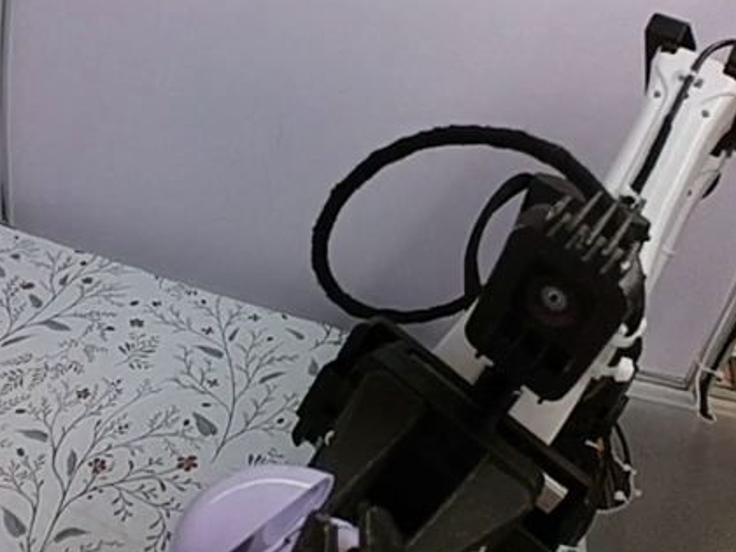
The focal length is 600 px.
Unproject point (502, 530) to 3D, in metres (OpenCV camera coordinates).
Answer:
(0.038, 0.072, 0.156)

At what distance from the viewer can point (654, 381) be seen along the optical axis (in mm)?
718

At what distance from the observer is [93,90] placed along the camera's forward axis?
0.68 m

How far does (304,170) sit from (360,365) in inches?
20.45

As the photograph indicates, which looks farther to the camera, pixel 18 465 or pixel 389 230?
pixel 389 230

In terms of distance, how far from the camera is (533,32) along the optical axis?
575 mm

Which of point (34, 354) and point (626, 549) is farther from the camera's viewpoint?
point (34, 354)

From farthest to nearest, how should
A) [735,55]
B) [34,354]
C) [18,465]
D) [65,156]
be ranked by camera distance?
[65,156] > [34,354] > [18,465] > [735,55]

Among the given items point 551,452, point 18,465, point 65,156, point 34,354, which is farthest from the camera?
point 65,156

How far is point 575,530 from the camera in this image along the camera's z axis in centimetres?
17.6

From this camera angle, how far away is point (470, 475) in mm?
162

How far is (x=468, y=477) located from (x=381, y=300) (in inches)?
22.89

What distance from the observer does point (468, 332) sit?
0.536 feet

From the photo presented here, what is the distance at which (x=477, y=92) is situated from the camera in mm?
613

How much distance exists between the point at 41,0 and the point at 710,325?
963mm

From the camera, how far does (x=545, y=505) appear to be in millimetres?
180

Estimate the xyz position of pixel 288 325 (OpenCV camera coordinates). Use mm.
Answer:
(-91, 57, 683)

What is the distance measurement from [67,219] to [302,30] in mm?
436

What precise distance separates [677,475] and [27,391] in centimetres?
66.1

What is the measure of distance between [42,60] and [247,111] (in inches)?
12.08

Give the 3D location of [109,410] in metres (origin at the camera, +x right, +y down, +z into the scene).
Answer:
(-0.232, 0.125, 0.498)

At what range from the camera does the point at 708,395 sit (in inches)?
27.83

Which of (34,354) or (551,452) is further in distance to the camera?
(34,354)
